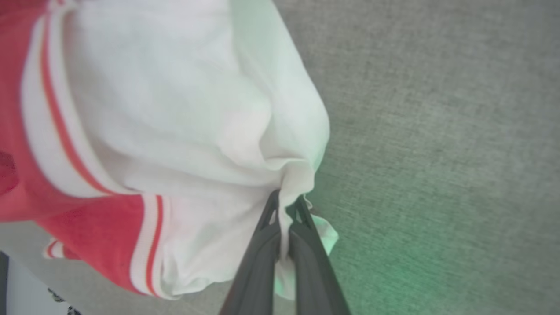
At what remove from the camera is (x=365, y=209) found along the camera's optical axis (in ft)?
0.328

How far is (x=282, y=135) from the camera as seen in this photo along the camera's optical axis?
0.101 metres

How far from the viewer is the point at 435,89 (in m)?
0.089

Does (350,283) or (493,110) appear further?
(350,283)

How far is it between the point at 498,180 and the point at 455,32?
6.3 cm

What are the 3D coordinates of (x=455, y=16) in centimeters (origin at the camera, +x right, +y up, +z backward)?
(7.3, 5.9, -8.7)

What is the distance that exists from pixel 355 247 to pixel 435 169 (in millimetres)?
49

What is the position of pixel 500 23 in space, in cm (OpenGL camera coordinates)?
(9.0, 5.5, -8.3)

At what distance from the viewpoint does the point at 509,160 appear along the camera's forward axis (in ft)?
0.277

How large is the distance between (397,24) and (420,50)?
0.050 ft

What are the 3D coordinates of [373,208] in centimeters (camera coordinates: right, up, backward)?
(4.3, -2.3, -9.9)

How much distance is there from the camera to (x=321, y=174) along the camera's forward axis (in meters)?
0.103

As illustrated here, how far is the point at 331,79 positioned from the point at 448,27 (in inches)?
2.02

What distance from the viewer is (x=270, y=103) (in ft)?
0.331

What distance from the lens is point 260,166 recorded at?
0.319 feet

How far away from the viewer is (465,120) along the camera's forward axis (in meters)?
0.087

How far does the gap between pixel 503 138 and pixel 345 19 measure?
0.083m

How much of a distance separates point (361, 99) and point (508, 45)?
6.1cm

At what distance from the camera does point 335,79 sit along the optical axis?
9.9 cm
